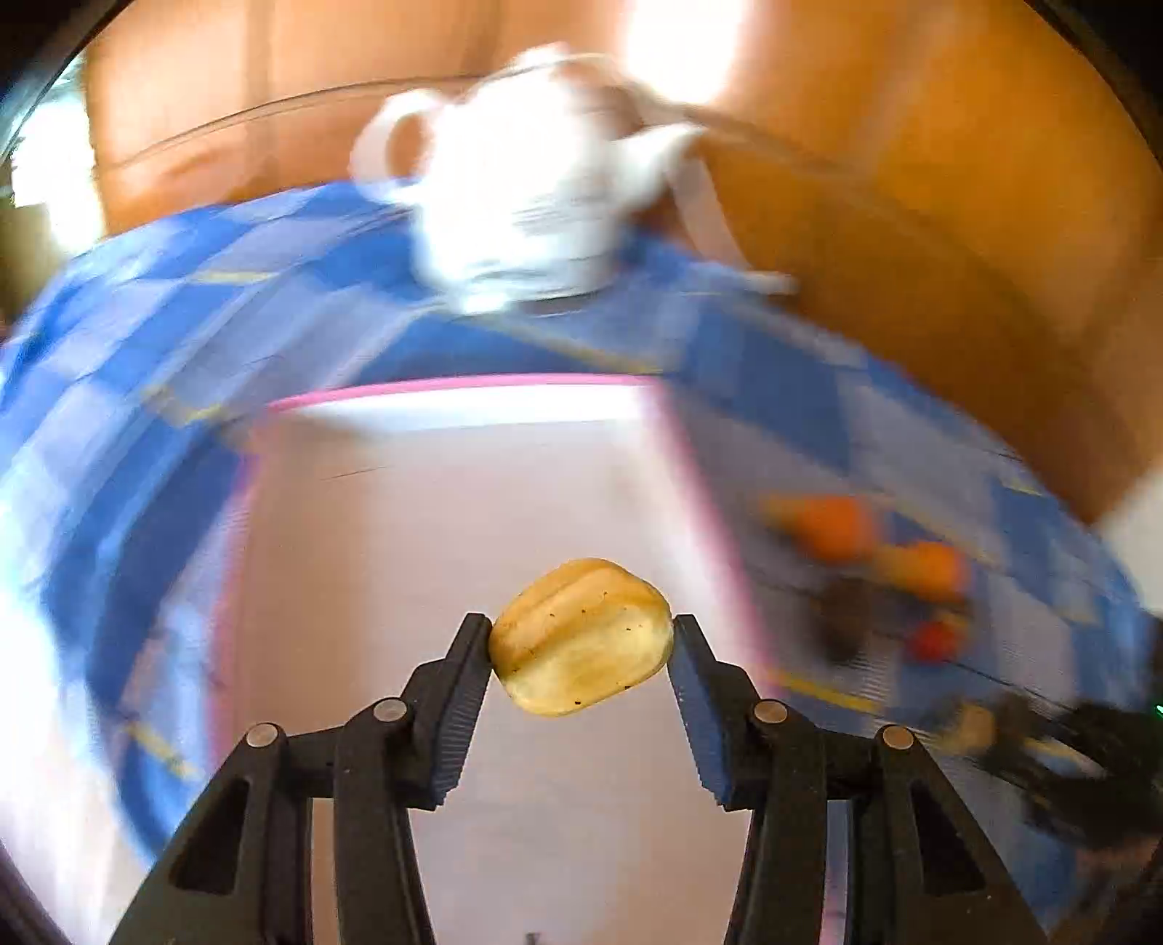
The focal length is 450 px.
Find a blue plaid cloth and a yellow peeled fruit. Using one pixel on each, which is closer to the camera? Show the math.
Blue plaid cloth: at (248, 270), depth: about 29.9 cm
Yellow peeled fruit: at (587, 631), depth: about 10.0 cm
Comparison: 10.0 < 29.9
Answer: yellow peeled fruit
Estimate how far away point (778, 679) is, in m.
0.176
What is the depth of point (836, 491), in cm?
25.1
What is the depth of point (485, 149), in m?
0.203
